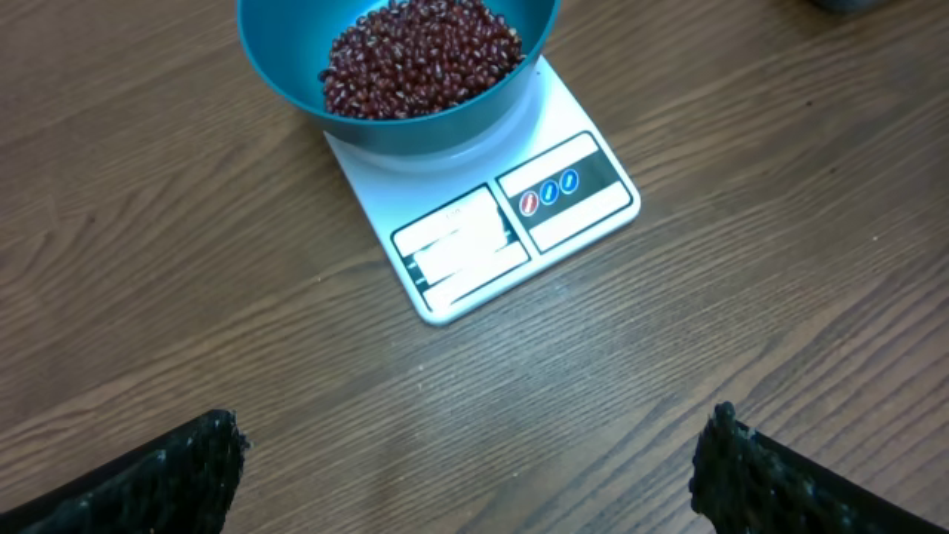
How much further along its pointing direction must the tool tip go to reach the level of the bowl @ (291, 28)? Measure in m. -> 0.243
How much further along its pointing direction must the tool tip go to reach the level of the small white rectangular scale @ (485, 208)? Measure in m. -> 0.208
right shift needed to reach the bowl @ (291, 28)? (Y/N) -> N
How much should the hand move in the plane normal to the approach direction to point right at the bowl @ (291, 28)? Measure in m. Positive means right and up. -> (-0.109, 0.075)
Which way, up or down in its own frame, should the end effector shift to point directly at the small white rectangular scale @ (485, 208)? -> down
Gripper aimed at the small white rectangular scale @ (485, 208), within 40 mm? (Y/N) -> Y
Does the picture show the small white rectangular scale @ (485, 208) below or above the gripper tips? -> above
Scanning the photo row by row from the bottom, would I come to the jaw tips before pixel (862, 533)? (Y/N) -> N
